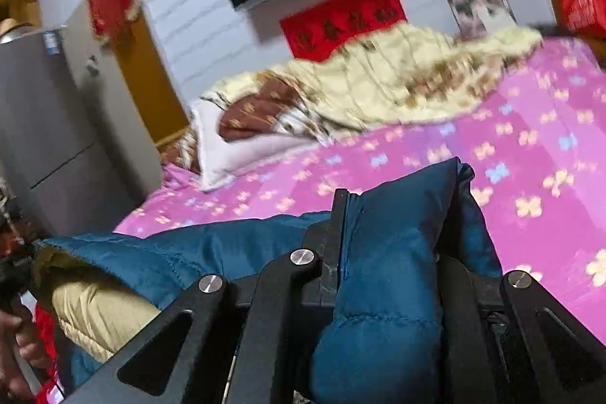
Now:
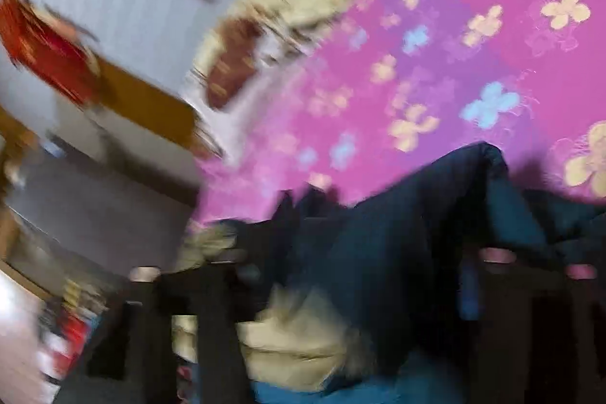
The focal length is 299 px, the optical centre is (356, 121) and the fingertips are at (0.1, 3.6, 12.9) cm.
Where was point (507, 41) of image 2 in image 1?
[488, 211]
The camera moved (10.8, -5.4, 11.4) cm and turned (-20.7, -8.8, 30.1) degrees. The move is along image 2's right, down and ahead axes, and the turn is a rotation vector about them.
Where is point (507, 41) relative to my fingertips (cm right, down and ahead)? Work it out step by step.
Match in image 1: (488, 211)
Lens distortion: too large to triangulate
Estimated depth ≈ 20.2 cm
Right of the camera ≈ 11.5 cm
Down from the camera ≈ -6.1 cm
Offset = (right, down, depth) - fingertips = (11.5, -6.1, 20.2) - (0.1, 3.6, 12.9) = (11.4, -9.7, 7.3) cm
Is that point where the fingertips would close? no
